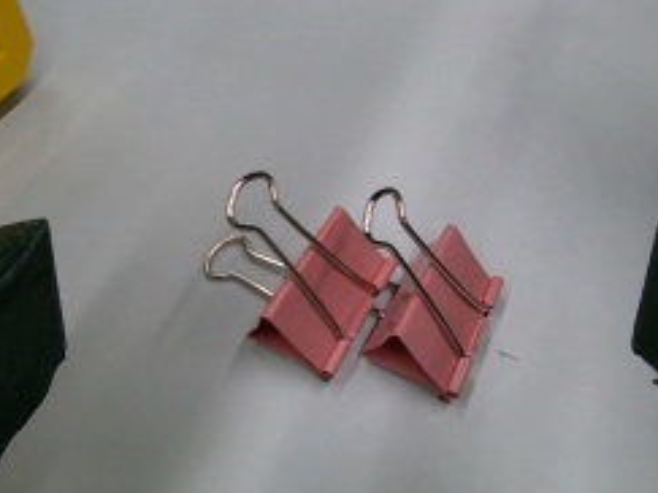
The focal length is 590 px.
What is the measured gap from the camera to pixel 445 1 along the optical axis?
0.962 feet

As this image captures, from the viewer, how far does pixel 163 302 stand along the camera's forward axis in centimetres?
17.8

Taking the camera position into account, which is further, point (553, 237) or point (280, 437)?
point (553, 237)

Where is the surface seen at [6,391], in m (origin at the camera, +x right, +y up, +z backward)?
(-0.042, -0.019, -0.074)

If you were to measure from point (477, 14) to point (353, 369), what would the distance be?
202 mm

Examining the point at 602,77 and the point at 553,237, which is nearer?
the point at 553,237

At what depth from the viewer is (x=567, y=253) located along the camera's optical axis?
19.8 cm

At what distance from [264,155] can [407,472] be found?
0.12 metres

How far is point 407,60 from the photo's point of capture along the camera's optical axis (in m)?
0.26

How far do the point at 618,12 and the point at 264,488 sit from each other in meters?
0.28

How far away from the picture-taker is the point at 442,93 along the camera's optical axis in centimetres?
24.7

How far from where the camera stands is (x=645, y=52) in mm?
273

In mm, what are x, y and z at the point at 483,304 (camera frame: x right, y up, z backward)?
(45, -17, -173)

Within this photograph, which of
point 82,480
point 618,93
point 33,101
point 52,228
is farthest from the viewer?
point 618,93

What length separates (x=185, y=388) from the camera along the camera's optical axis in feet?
0.53

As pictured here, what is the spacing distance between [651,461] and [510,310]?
0.176 ft

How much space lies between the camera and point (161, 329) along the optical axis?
0.17 metres

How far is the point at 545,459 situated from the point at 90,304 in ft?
0.45

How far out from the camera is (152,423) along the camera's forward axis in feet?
0.51

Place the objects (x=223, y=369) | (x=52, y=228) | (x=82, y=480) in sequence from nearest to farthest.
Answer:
1. (x=82, y=480)
2. (x=223, y=369)
3. (x=52, y=228)

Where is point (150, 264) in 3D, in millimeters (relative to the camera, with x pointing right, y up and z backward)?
(-57, -6, -186)

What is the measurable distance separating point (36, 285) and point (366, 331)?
0.11 metres

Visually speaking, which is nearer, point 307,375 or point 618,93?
point 307,375
